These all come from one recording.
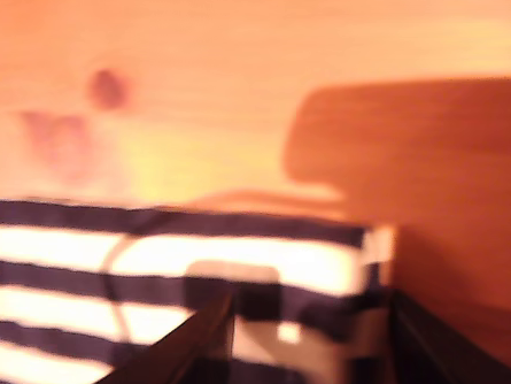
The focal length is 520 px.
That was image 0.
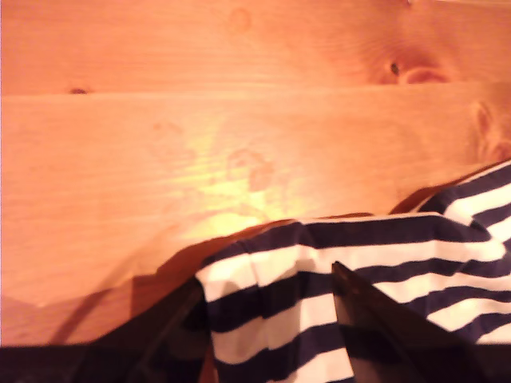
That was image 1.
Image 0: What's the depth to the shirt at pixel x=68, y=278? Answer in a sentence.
The shirt at pixel x=68, y=278 sits about 0.175 metres away.
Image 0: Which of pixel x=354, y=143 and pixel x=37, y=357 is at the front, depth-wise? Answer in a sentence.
The closer one is pixel x=354, y=143.
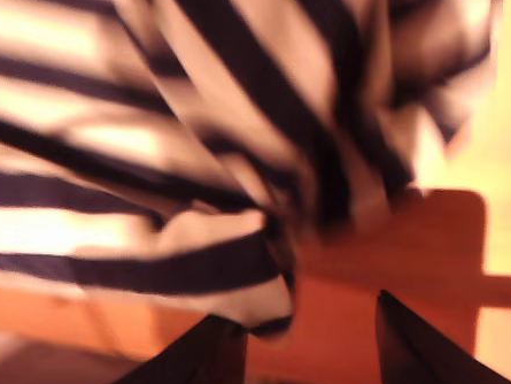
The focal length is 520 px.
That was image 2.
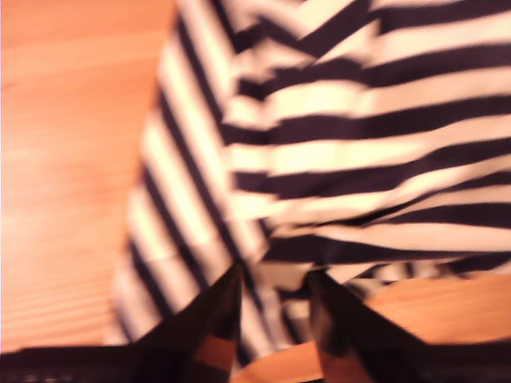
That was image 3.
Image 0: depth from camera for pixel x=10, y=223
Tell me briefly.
Somewhere near 0.188 metres.
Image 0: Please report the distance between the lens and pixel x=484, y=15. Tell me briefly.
Somewhere near 0.123 metres.
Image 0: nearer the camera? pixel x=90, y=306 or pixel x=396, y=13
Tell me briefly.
Pixel x=396, y=13, it seems.
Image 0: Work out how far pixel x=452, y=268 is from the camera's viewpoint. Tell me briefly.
About 0.123 metres from the camera.
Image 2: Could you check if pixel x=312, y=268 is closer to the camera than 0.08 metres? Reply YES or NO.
NO
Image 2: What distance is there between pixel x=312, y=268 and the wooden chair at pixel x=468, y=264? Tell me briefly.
Around 0.052 metres.
